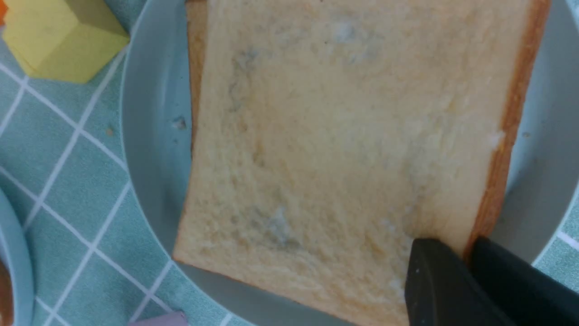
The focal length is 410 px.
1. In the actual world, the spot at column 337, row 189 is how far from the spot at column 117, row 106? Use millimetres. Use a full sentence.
The 3D distance between the spot at column 337, row 189 and the spot at column 117, row 106 comes to 136 millimetres.
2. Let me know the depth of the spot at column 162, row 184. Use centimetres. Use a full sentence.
From the viewpoint of this photo, the spot at column 162, row 184 is 19.4 centimetres away.
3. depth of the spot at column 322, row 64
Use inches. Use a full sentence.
The camera sees the spot at column 322, row 64 at a depth of 5.2 inches.
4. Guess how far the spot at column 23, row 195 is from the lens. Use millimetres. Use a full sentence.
Looking through the camera, the spot at column 23, row 195 is about 228 millimetres away.
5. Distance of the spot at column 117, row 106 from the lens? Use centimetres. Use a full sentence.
From the viewpoint of this photo, the spot at column 117, row 106 is 20.9 centimetres away.
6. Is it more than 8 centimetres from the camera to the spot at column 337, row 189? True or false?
True.
